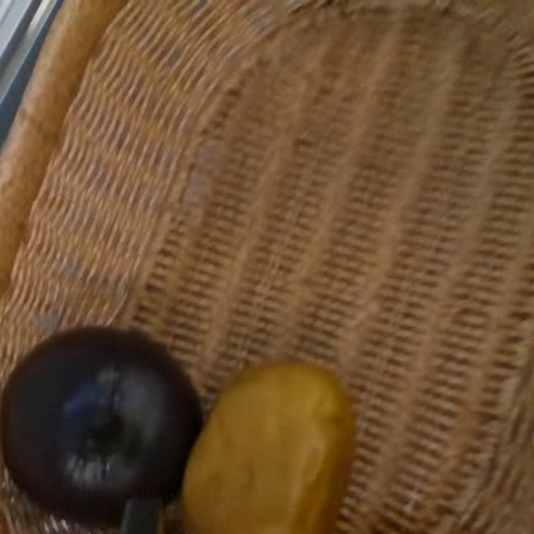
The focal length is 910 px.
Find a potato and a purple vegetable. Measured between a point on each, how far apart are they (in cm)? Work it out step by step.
Potato: pixel (271, 472), depth: about 33.4 cm
Purple vegetable: pixel (100, 422), depth: about 34.3 cm
Offset across the image: about 6.6 cm
Depth offset = 34.3 - 33.4 = 0.9 cm
Total distance = sqrt(offset across the image^2 + depth offset^2) = sqrt(6.6^2 + 0.9^2) = 6.7 cm
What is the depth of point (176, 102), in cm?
43.0
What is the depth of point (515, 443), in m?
0.354
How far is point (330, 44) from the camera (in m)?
0.422
